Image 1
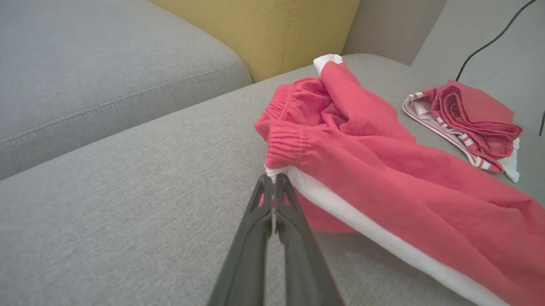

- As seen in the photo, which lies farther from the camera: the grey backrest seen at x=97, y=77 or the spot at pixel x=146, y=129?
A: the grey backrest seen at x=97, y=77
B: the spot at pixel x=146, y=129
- A: the grey backrest seen at x=97, y=77
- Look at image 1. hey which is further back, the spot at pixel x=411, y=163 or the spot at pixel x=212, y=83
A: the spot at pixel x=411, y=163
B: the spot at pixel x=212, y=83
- B: the spot at pixel x=212, y=83
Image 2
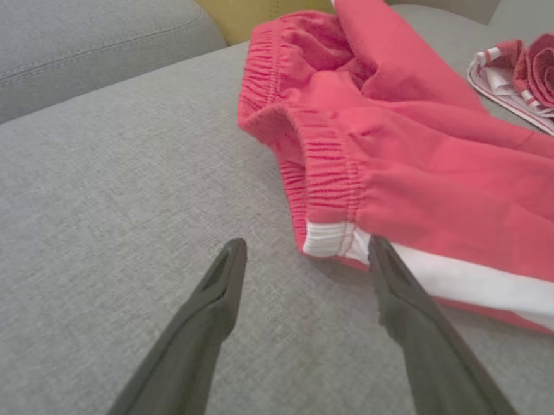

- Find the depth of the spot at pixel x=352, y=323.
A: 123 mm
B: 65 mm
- A: 123 mm
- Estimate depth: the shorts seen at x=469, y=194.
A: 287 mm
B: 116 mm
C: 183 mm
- B: 116 mm
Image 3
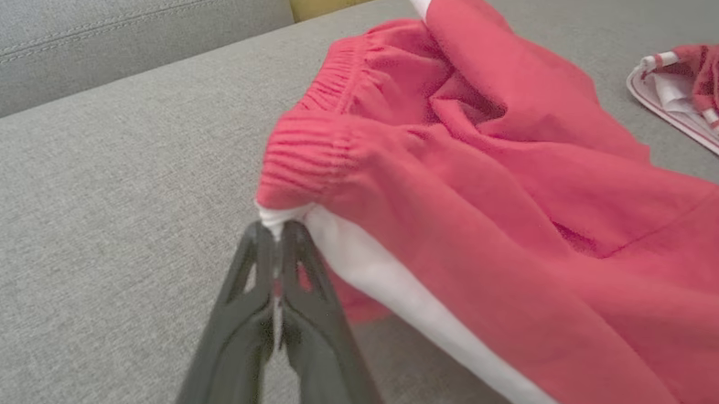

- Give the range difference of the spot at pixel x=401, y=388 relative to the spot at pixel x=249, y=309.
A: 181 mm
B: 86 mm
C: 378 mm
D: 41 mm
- B: 86 mm
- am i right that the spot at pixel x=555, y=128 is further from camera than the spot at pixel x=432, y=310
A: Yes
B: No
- A: Yes
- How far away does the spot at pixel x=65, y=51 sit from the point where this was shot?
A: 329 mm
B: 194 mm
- A: 329 mm
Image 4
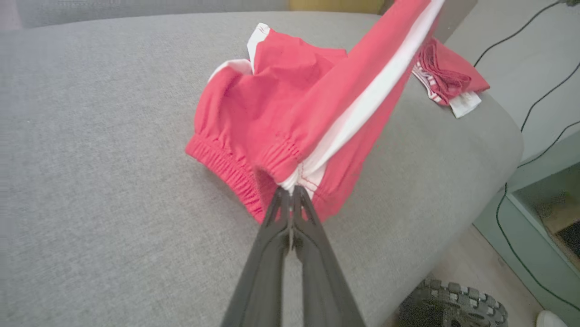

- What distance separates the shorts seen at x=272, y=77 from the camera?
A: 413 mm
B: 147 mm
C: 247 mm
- C: 247 mm
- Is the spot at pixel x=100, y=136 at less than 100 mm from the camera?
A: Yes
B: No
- B: No
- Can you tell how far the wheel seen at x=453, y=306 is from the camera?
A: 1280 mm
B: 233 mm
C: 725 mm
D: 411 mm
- D: 411 mm
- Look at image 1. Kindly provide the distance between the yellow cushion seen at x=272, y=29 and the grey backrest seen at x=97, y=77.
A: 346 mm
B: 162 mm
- A: 346 mm
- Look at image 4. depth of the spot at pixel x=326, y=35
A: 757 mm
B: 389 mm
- B: 389 mm
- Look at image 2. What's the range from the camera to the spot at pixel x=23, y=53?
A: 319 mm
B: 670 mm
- A: 319 mm
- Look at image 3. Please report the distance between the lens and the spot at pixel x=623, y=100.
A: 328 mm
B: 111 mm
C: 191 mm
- A: 328 mm
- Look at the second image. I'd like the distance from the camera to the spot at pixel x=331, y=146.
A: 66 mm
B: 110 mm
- B: 110 mm
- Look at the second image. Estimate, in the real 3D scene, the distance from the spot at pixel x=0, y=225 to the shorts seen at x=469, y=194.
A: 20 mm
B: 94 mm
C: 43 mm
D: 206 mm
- D: 206 mm
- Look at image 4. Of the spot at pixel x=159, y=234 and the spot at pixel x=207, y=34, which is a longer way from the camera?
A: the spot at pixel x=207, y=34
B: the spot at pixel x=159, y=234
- A: the spot at pixel x=207, y=34
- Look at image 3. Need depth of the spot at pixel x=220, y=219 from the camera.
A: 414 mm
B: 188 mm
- B: 188 mm
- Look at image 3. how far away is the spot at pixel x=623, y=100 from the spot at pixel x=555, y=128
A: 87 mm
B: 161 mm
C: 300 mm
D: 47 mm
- B: 161 mm
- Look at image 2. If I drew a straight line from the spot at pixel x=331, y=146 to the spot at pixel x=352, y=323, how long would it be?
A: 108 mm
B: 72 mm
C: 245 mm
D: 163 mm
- B: 72 mm
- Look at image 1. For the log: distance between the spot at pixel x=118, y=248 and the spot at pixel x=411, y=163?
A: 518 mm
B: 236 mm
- B: 236 mm
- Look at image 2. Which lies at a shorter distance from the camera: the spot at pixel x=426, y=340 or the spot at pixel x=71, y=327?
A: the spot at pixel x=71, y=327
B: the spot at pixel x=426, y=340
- B: the spot at pixel x=426, y=340
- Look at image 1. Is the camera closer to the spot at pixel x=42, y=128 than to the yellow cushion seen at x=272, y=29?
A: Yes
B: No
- A: Yes
